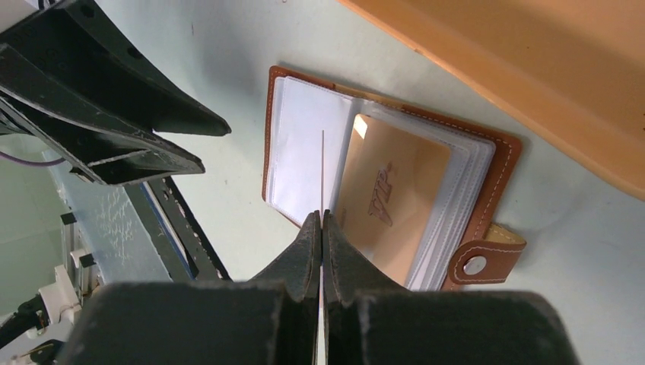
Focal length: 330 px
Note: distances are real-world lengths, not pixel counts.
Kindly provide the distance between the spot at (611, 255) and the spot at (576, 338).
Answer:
4.2cm
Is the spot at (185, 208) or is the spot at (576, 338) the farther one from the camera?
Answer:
the spot at (185, 208)
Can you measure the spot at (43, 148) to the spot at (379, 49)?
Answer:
96.1cm
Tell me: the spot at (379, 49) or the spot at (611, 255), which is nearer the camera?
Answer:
the spot at (611, 255)
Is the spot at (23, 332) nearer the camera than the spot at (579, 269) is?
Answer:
no
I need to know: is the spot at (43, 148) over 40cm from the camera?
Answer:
yes
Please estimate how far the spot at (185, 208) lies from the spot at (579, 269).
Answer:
35.4cm
